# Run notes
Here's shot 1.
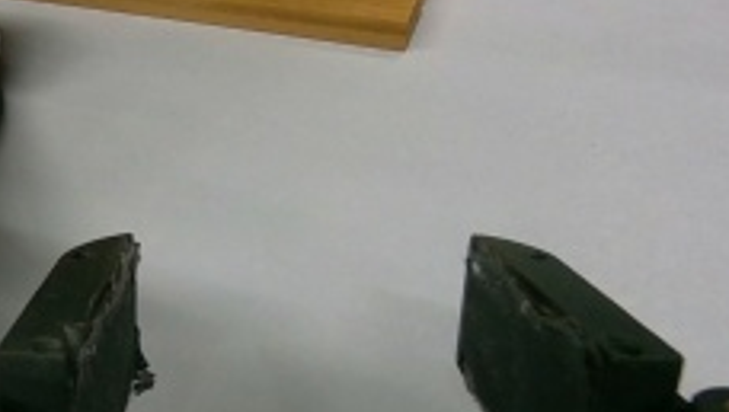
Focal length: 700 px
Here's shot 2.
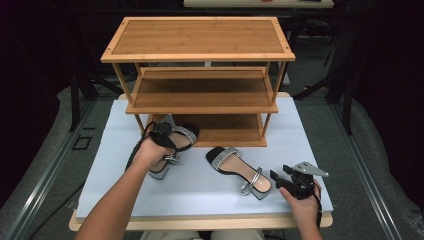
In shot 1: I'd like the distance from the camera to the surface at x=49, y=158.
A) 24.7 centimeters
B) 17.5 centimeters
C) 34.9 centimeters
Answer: B
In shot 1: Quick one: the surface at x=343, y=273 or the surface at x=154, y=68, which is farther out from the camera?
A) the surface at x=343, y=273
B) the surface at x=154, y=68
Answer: B
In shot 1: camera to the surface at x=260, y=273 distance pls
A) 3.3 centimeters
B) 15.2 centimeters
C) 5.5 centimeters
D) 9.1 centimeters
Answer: B
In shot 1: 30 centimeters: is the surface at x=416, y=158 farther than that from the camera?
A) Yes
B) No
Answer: B
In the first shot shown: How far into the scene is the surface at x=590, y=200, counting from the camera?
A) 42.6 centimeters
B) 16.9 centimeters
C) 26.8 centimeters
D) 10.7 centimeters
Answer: B
